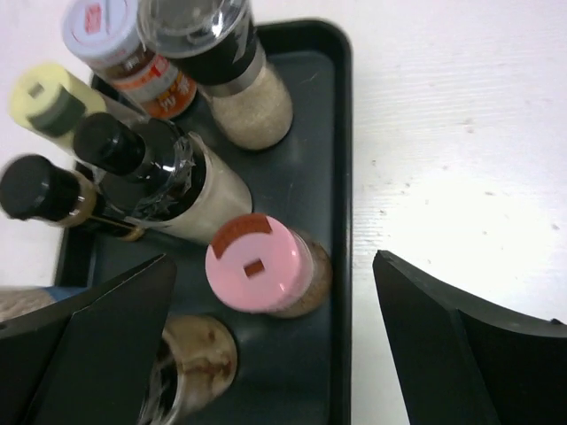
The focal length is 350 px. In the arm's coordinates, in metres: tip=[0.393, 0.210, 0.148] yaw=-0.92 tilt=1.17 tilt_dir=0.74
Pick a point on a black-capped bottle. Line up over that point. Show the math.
Black-capped bottle: at (40, 190)
Spot straight below the gripper: (281, 265)
Offset right in the picture: about -0.144 m
Offset up in the picture: about 0.050 m
Picture right, in the arm's axes = (cos(yaw), sin(yaw)) = (cos(-0.92), sin(-0.92)) = (0.606, -0.796)
Picture up, in the arm's axes = (-sin(yaw), cos(yaw)) = (0.796, 0.606)
Move = offset right * picture right + offset up * picture up = -0.144 * (0.606, -0.796) + 0.050 * (0.796, 0.606) = (-0.047, 0.145) m
Goal = tip + move = (0.393, 0.210) + (-0.047, 0.145) = (0.346, 0.355) m
Distance to move = sqrt((-0.047)^2 + 0.145^2) = 0.152 m
Lined up before moving (within 0.02 m)? 0.152 >= 0.02, so no
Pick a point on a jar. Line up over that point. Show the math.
Jar: at (99, 28)
Spot straight below the gripper: (281, 265)
Offset right in the picture: about -0.126 m
Offset up in the picture: about 0.169 m
Picture right, in the arm's axes = (cos(yaw), sin(yaw)) = (cos(-0.92), sin(-0.92)) = (0.606, -0.796)
Picture up, in the arm's axes = (-sin(yaw), cos(yaw)) = (0.796, 0.606)
Move = offset right * picture right + offset up * picture up = -0.126 * (0.606, -0.796) + 0.169 * (0.796, 0.606) = (0.058, 0.203) m
Goal = tip + move = (0.393, 0.210) + (0.058, 0.203) = (0.451, 0.413) m
Distance to move = sqrt(0.058^2 + 0.203^2) = 0.211 m
Lined up before moving (within 0.02 m)? 0.211 >= 0.02, so no
